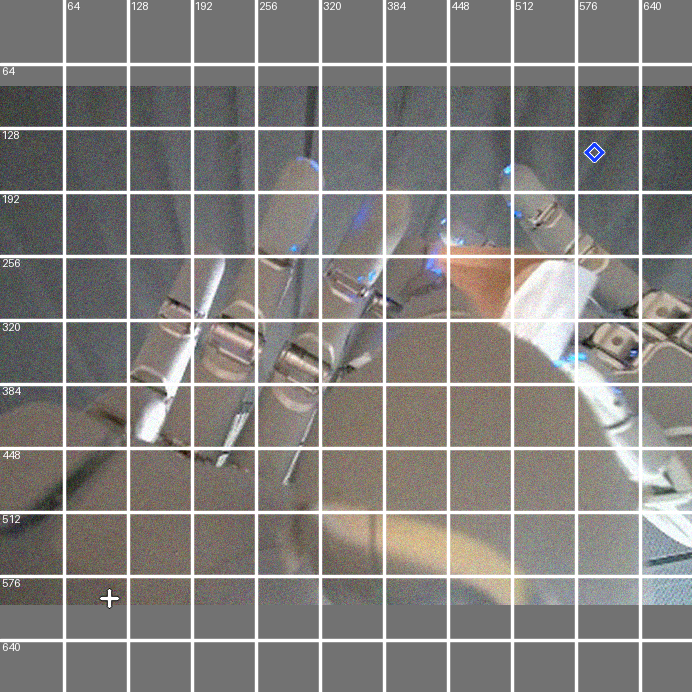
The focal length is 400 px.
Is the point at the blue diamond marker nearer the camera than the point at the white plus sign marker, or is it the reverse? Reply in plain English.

The point at the white plus sign marker, it seems.

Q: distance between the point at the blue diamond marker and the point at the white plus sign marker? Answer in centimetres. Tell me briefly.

Straight line: 71 cm.

